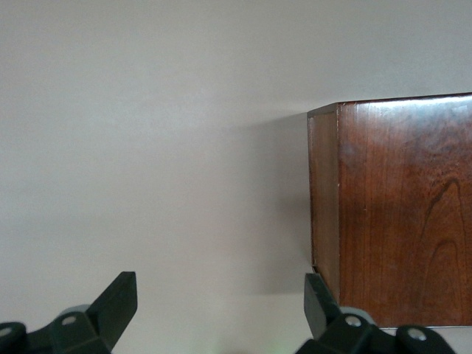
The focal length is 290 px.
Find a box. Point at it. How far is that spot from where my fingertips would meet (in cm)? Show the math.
Where the fingertips would meet: pixel (220, 288), depth ≈ 16.4 cm
Box: pixel (398, 214), depth ≈ 40.4 cm
Forward = object depth - fingertip depth = 40.4 - 16.4 = 24.0 cm
Right of the fingertips ≈ 23.9 cm
Down from the fingertips ≈ -1.4 cm
Total distance = sqrt(forward^2 + right^2 + down^2) = sqrt(24.0^2 + 23.9^2 + (-1.4)^2) = 33.9 cm
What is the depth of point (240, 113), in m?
0.599
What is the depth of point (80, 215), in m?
0.653
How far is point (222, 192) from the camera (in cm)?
62.9
